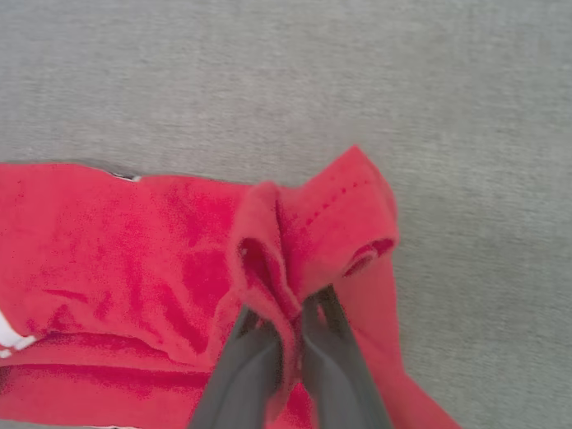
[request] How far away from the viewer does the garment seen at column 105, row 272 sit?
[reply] approximately 19 cm
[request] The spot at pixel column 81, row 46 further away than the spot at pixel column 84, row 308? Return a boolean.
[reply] true
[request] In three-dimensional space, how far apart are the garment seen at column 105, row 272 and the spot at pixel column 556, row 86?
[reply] approximately 22 cm
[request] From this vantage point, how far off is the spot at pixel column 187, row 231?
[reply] approximately 19 cm
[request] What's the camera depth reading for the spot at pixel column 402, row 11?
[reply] approximately 19 cm
